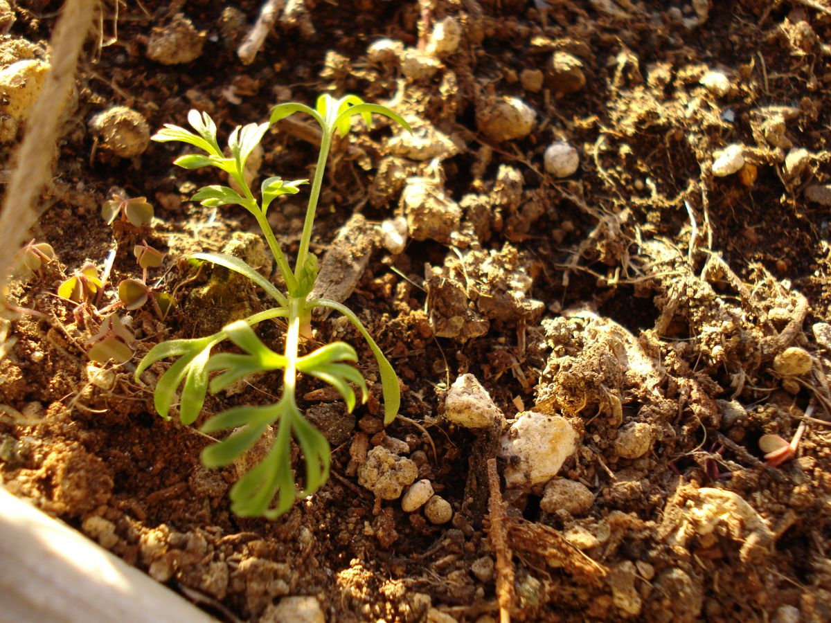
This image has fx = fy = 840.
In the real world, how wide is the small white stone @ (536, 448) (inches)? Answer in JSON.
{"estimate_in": 0.3}
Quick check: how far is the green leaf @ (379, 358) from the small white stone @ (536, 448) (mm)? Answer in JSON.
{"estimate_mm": 24}
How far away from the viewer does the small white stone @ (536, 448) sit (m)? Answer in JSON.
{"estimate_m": 0.109}
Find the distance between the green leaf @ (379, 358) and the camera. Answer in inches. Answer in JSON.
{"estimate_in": 4.1}
